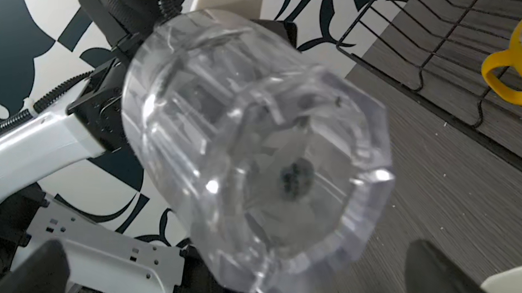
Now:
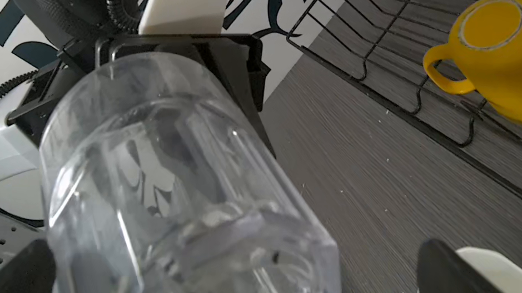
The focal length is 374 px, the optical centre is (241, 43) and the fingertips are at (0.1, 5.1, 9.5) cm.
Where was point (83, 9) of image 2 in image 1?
[137, 7]
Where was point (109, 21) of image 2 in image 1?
[160, 16]
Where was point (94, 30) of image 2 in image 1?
[147, 25]
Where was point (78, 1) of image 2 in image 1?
[132, 1]
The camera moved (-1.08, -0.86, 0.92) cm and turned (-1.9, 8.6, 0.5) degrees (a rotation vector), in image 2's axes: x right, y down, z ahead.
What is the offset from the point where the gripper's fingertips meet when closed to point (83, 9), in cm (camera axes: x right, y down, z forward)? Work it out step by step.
In image 1: (137, 7)
Lens distortion: small, but non-square pixels can throw off triangulation
Estimated depth ~ 24.5 cm
Right of the camera = (x - centre x) * depth / focal length = (83 - 241) * 24.5 / 374 = -10.4 cm
Down from the camera = (y - centre y) * depth / focal length = (9 - 43) * 24.5 / 374 = -2.2 cm
From the fingertips = (right, down, depth) - fingertips = (-10.4, -2.2, 24.5) - (0.1, 5.1, 9.5) = (-10.5, -7.3, 15.0) cm
Between the fingers? no
